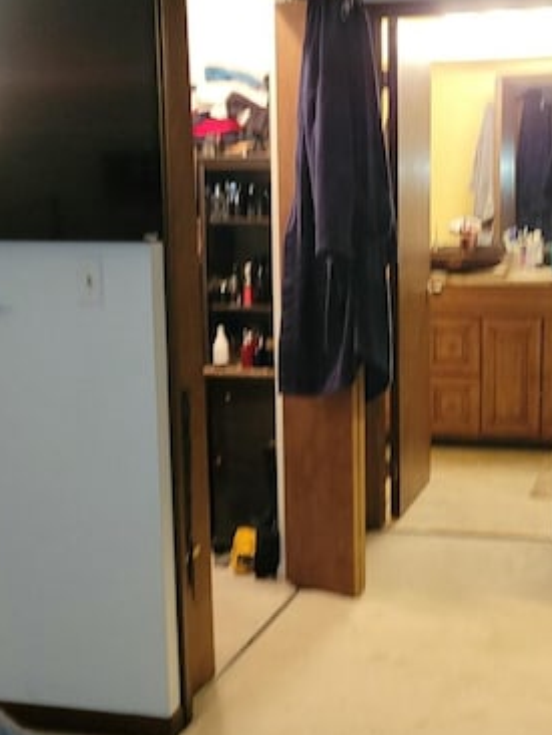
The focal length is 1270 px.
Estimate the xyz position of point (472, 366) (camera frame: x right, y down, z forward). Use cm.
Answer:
(99, 0, 633)

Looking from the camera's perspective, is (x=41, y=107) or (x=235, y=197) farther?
(x=235, y=197)

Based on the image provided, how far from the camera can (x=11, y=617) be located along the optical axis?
3399 mm

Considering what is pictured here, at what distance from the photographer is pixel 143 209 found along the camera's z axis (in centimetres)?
309

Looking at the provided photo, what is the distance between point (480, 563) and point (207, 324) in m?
1.40

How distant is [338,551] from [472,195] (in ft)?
10.4

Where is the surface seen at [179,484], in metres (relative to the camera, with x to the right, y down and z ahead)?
(-0.25, 0.31, 3.34)

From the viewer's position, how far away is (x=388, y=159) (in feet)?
16.0

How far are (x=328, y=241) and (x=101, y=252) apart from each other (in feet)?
3.45

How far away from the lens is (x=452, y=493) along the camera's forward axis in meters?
5.68

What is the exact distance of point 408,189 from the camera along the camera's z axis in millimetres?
5145

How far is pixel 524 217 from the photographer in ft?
22.3

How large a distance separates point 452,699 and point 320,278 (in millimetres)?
1395

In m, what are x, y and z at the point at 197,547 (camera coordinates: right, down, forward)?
(-0.22, 0.50, 3.53)

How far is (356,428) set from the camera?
4.31 meters

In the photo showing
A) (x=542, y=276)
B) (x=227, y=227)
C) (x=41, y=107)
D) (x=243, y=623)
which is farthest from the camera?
(x=542, y=276)

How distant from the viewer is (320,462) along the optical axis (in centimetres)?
438

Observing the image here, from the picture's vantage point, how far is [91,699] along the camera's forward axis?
3.38 metres

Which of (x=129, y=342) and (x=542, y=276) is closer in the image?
(x=129, y=342)

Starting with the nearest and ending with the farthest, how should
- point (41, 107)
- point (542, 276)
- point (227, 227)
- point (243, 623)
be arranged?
point (41, 107) < point (243, 623) < point (227, 227) < point (542, 276)

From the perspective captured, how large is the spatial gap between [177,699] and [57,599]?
418 mm

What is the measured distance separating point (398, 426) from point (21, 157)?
251cm

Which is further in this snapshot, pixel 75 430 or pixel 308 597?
pixel 308 597
